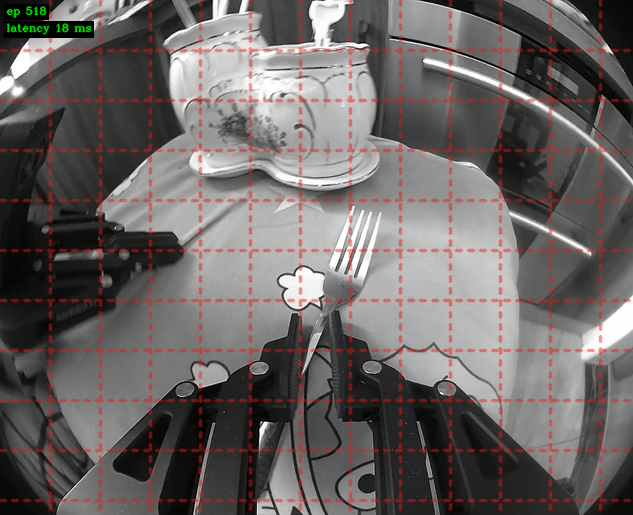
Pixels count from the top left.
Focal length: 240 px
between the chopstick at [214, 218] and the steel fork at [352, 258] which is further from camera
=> The chopstick sits farther back.
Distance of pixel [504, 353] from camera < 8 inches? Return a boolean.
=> True
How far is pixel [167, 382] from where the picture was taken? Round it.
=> Maybe 4 inches.
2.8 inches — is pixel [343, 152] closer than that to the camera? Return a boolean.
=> False
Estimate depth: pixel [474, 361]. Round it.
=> 4 inches or so.
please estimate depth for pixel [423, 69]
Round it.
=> Approximately 10 inches.
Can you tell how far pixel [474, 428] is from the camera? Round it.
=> Estimated at 2 inches.
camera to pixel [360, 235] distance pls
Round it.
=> Roughly 7 inches.
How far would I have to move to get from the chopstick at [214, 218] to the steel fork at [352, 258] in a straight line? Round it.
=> Straight line: 4 inches.
